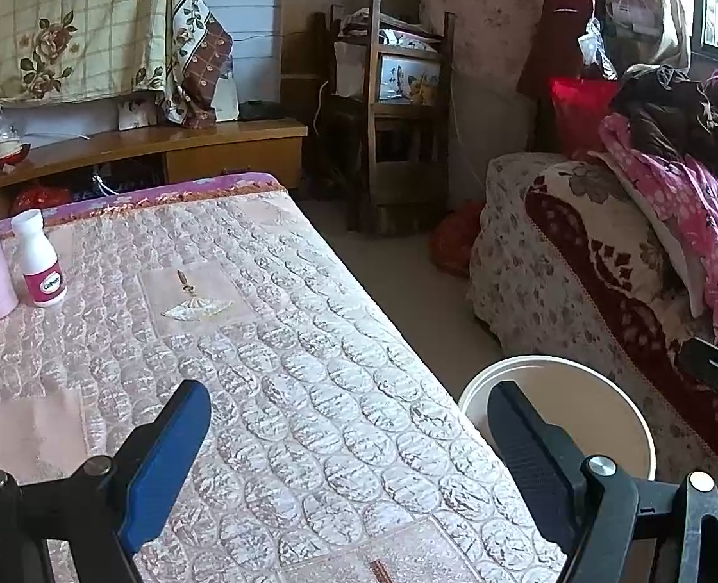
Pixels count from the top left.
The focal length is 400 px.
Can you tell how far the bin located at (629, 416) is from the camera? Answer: 40.0 centimetres from the camera.
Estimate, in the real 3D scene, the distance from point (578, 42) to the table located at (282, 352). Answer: Estimated: 131.0 centimetres.
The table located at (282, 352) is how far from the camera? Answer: It's about 34.5 centimetres away.
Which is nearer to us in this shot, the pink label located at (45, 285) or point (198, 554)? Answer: Point (198, 554), it seems.
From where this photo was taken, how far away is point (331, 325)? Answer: It's 38.1 centimetres away.
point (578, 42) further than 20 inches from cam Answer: Yes.
